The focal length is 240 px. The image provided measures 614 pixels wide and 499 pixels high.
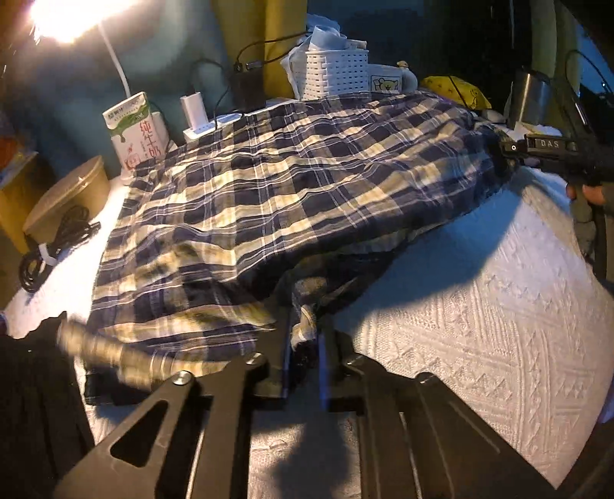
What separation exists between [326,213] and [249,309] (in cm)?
6.8

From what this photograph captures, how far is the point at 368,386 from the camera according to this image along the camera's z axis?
0.061 m

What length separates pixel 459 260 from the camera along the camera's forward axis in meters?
0.143

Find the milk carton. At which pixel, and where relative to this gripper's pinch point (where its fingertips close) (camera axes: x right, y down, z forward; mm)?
(134, 130), offset (-229, -197, 87)

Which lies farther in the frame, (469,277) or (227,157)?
(227,157)

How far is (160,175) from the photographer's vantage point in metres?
0.218

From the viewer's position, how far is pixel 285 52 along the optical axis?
0.273m

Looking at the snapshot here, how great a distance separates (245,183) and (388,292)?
13.3 centimetres

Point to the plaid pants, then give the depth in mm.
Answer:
(292,184), 168 mm

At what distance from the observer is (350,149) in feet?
0.650

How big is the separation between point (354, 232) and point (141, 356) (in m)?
0.139

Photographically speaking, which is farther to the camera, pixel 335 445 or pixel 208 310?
pixel 208 310

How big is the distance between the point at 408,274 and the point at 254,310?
96mm

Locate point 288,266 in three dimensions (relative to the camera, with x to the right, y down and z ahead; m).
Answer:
(-0.009, 0.007, 0.119)

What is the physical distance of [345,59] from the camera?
9.66 inches

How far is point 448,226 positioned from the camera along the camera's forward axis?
16.4cm

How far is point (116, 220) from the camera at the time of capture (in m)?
0.187

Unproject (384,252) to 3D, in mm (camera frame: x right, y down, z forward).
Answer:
(45, 0, 131)

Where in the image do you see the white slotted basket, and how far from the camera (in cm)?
(335, 73), 25.8 cm

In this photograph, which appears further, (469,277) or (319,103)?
(319,103)
